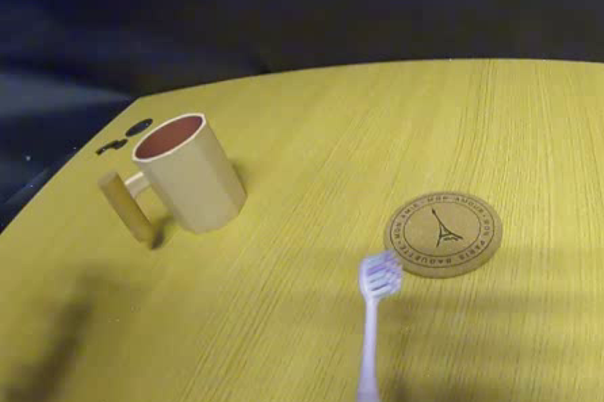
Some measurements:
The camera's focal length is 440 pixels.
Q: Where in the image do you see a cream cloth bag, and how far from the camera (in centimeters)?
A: I can't see the cream cloth bag here.
